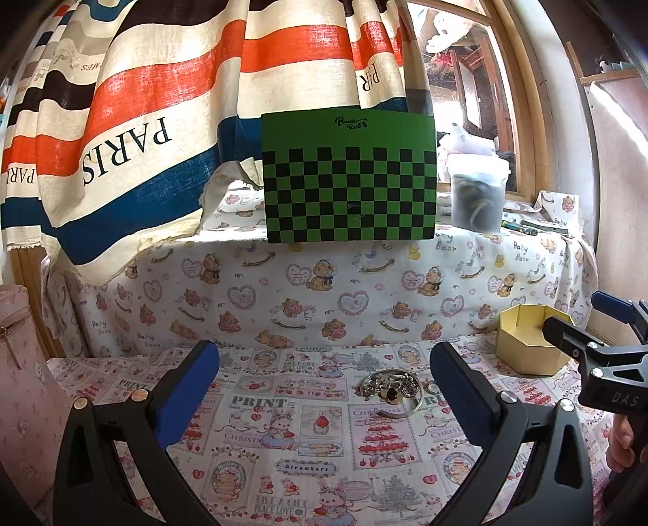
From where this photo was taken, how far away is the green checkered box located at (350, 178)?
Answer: Approximately 22.1cm
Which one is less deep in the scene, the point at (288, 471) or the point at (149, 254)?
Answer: The point at (288, 471)
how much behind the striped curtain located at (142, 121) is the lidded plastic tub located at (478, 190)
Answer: Approximately 6.8cm
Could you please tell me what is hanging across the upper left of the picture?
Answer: A striped curtain
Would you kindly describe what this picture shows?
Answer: Black gripper jaws reach over a pink patterned cloth with a pile of jewelry and a gold octagonal box, with a green checkered box, a plastic tub and a striped curtain by a window behind.
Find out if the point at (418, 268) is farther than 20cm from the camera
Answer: Yes
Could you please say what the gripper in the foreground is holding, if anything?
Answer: Nothing
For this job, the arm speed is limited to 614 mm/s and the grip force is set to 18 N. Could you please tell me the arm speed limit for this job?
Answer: 614 mm/s
